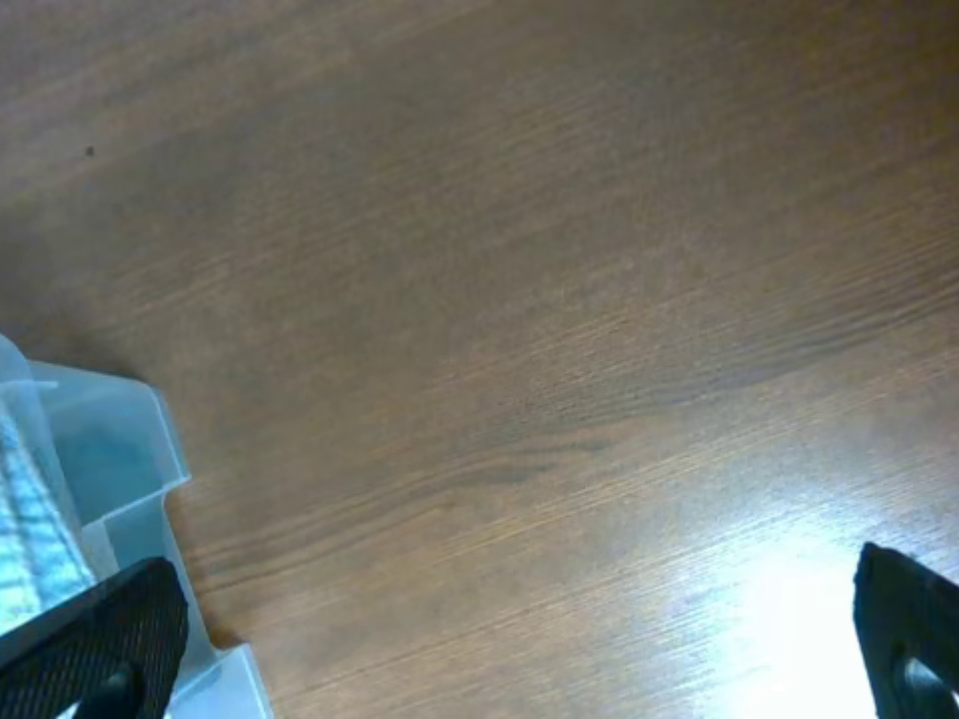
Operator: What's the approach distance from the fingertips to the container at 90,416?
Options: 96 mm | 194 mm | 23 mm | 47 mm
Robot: 194 mm
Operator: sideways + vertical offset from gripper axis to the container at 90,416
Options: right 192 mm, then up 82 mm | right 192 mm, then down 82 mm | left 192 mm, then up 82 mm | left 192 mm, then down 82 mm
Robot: left 192 mm, then down 82 mm
